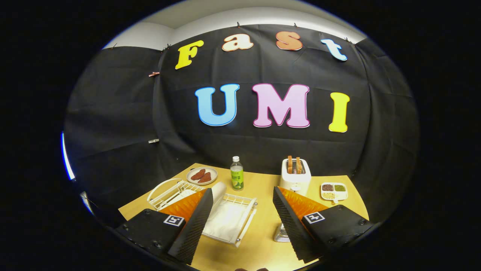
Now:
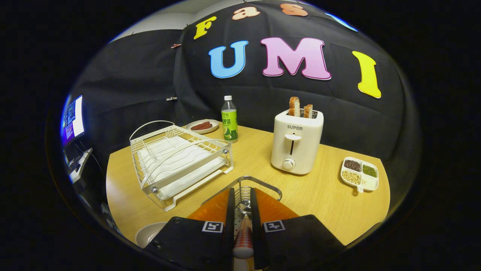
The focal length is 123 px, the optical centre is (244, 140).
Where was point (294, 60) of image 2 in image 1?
[281, 111]
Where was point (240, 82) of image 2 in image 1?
[229, 130]
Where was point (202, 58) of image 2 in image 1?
[187, 96]
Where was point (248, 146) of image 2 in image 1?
[256, 191]
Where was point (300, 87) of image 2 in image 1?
[284, 135]
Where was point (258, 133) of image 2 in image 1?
[254, 176]
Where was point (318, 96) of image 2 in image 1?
[298, 141]
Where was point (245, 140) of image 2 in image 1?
[249, 185]
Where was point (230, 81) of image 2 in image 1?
[220, 128]
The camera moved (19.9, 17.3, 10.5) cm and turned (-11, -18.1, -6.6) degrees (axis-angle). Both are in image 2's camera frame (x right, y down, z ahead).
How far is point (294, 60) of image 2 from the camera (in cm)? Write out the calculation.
Same point in image 1: (281, 111)
Lens distortion: too large to triangulate
Estimated depth ≈ 44.5 cm
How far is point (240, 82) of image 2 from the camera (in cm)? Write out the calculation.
Same point in image 1: (229, 130)
Lens distortion: too large to triangulate
Estimated depth ≈ 65.6 cm
